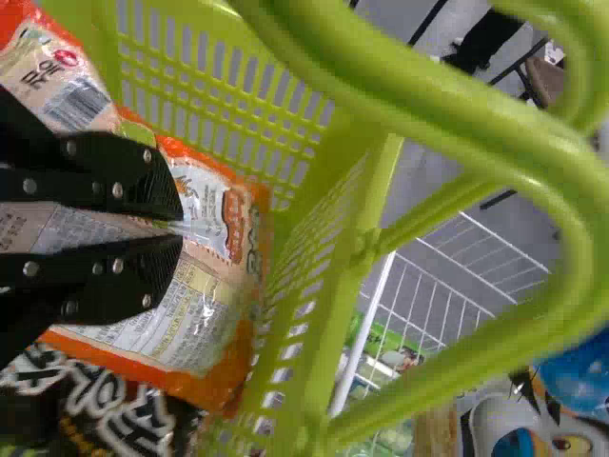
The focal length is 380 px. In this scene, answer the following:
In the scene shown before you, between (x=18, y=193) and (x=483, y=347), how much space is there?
127 millimetres

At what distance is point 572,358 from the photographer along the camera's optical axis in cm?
29.9

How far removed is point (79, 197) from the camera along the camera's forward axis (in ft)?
0.39

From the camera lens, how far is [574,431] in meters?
0.28

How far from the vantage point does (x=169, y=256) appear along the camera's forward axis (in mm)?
166

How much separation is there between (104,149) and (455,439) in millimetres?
364

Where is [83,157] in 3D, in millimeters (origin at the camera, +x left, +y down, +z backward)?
(72, -22, -119)

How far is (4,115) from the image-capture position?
0.315 ft

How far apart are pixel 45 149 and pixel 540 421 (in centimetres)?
37.0

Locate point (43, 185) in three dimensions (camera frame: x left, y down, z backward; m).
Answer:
(0.076, -0.012, -0.106)

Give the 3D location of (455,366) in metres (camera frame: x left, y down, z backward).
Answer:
(-0.038, 0.037, -0.098)

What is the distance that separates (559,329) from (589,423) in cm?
28.3

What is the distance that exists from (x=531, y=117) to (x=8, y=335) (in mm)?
134

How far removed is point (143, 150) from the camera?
0.14m

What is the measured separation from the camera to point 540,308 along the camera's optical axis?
8.0cm

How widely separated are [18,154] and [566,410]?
1.233 feet

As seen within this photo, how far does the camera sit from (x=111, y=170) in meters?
0.13

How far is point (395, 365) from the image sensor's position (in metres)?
0.64
